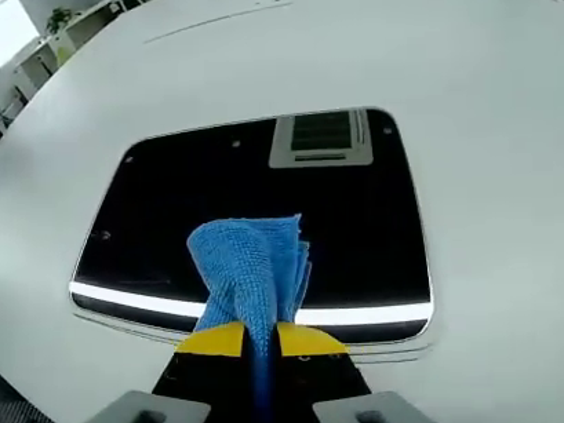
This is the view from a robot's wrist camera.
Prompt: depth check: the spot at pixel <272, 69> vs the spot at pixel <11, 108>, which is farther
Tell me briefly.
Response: The farther one is the spot at pixel <11, 108>.

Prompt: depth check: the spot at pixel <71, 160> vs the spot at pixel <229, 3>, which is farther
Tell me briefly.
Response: The farther one is the spot at pixel <229, 3>.

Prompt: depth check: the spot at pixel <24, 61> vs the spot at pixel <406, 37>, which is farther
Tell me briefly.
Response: The farther one is the spot at pixel <24, 61>.

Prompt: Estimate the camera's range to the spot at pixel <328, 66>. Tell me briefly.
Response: About 25.7 centimeters.

